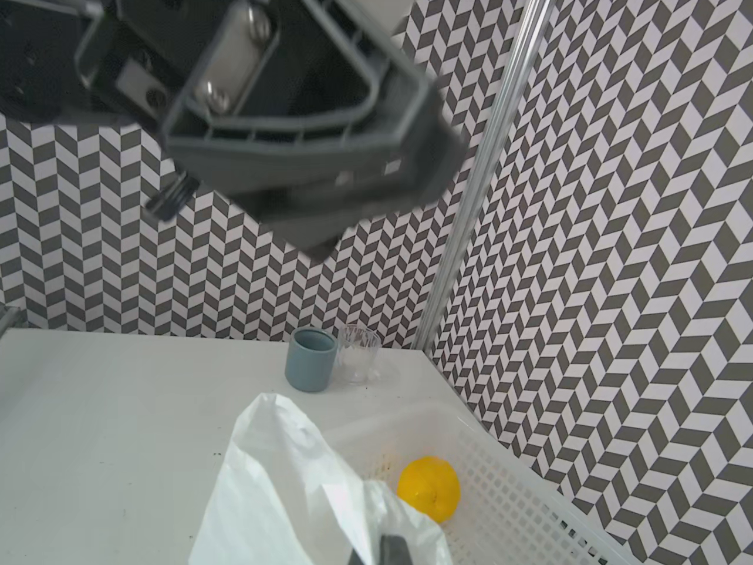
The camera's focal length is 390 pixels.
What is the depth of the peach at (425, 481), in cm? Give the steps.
Real span ~ 7.2 cm
Endpoints: (404, 468), (459, 502)
Apparent span = sqrt((459 - 404)**2 + (502 - 468)**2) = 65 px
Depth = focal length * real span / apparent span = 390 * 7.2 / 65 = 43.2 cm
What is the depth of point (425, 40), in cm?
60.8
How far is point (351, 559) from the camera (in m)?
0.086
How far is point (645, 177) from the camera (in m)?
0.470
